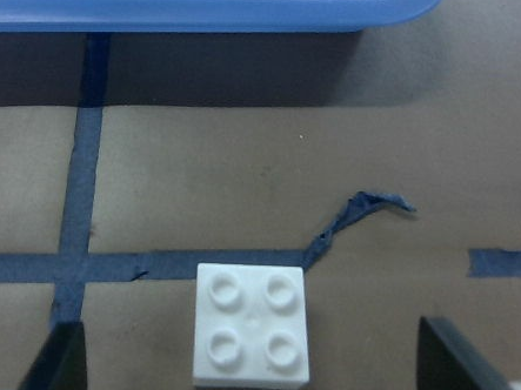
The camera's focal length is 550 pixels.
Prompt: How far would my fingertips travel in a straight line to get to the white block? [m]
Response: 0.005 m.

